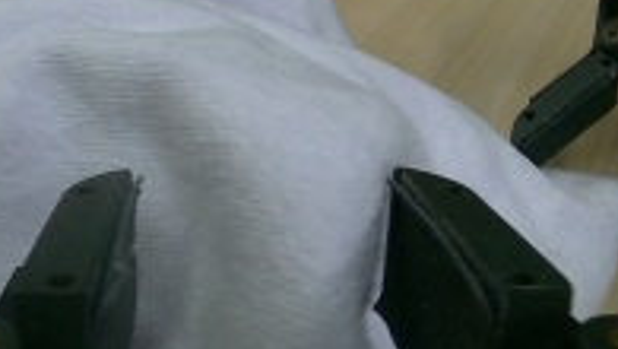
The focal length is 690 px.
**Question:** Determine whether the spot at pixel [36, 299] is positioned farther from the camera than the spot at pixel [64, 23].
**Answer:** nope

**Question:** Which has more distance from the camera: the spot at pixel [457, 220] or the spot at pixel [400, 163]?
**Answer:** the spot at pixel [400, 163]

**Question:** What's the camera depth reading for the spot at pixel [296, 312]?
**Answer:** about 9.2 cm

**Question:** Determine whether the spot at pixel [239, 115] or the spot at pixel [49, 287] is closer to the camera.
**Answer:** the spot at pixel [49, 287]

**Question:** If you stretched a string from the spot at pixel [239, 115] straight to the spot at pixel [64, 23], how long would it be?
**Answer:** about 6.3 cm

